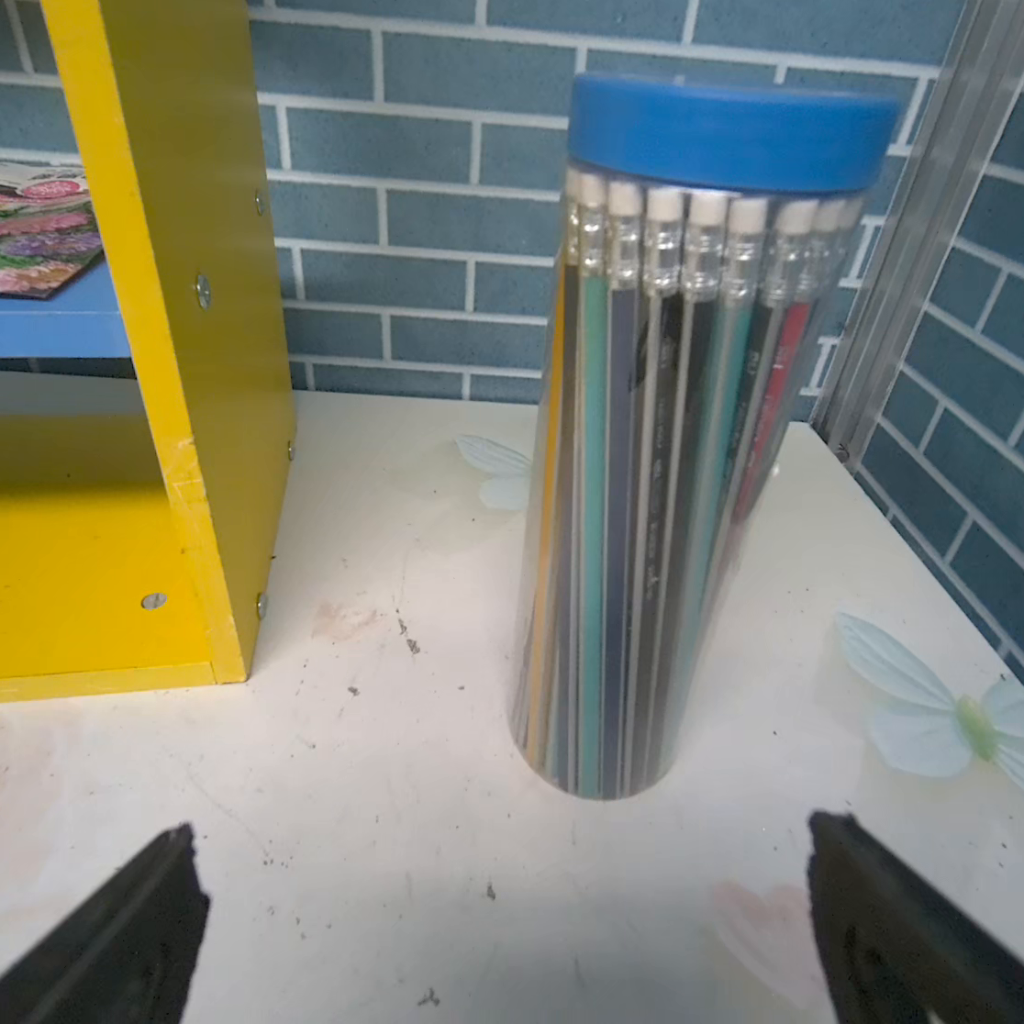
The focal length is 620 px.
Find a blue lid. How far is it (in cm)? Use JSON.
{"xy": [727, 139], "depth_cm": 11.2}
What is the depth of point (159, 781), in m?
0.221
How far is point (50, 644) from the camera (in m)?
0.253
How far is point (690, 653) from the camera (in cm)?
18.8
